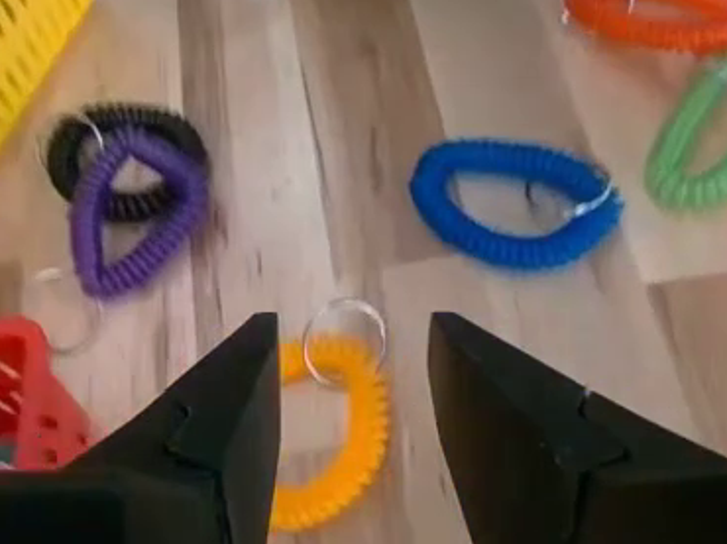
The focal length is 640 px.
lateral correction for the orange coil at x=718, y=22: right
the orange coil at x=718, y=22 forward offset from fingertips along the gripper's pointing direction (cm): 12
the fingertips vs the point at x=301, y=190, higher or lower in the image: lower
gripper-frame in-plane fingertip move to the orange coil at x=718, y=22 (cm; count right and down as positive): [12, -5]
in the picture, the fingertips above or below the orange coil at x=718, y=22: below
